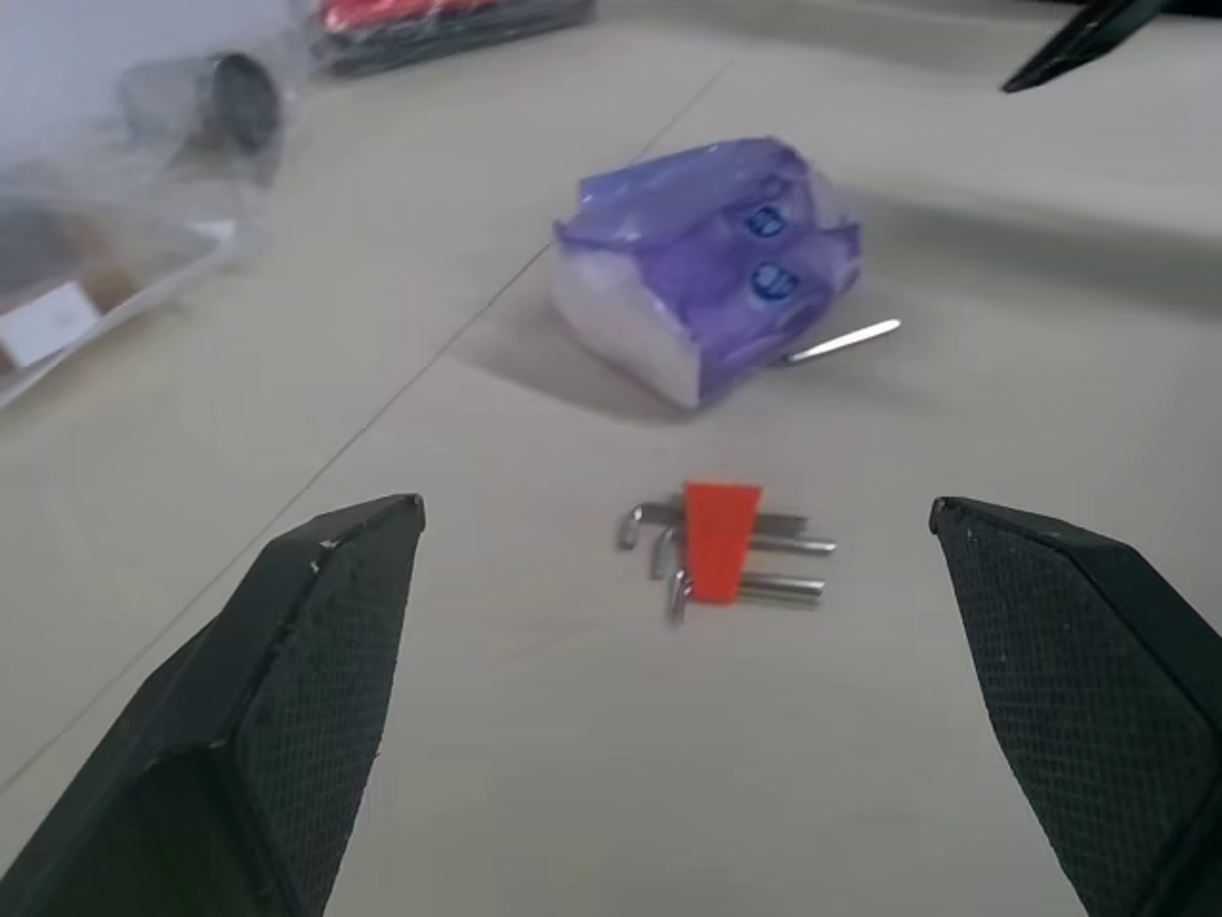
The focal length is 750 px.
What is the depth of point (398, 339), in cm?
35.4
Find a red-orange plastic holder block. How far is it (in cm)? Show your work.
Pixel: (718, 511)
Endpoints: (688, 542), (749, 542)
Apparent span = 749 - 688 = 61 px
True span ≈ 2.2 cm
Depth = focal length * true span / apparent span = 750 * 2.2 / 61 = 27.0 cm
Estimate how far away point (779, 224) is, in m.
0.34
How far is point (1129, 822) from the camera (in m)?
0.07
